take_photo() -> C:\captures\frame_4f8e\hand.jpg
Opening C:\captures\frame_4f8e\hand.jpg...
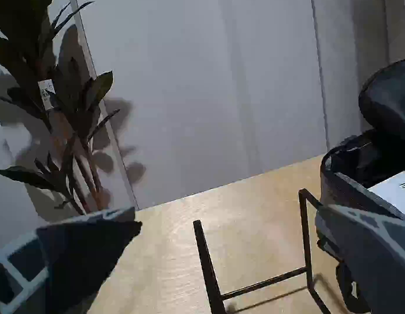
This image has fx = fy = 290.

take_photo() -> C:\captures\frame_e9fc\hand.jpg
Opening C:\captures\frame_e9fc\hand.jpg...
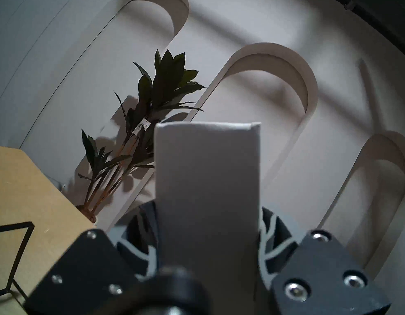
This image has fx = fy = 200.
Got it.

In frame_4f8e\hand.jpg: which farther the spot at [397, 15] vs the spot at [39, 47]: The spot at [397, 15]
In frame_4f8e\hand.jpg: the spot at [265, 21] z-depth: 1.49 meters
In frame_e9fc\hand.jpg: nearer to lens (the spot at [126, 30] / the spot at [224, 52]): The spot at [224, 52]
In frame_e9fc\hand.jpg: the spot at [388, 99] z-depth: 1.43 meters
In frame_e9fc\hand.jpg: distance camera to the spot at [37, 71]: 1.61 meters
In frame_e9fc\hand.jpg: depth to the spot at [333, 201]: 1.61 meters
